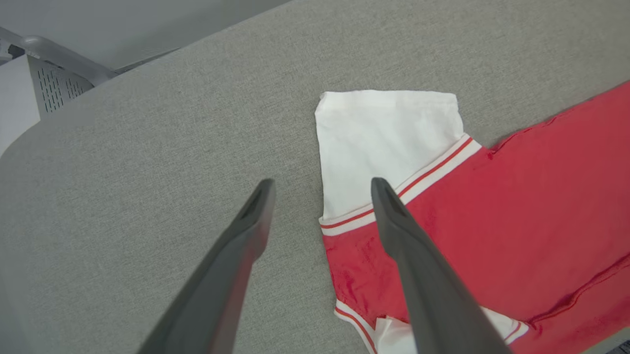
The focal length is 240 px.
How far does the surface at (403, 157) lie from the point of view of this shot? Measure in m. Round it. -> 0.23 m
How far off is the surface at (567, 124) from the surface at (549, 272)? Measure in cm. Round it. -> 15 cm
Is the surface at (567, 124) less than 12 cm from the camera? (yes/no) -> no
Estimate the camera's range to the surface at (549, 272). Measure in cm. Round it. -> 23 cm
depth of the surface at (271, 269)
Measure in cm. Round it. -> 23 cm
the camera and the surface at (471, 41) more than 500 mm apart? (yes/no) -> no
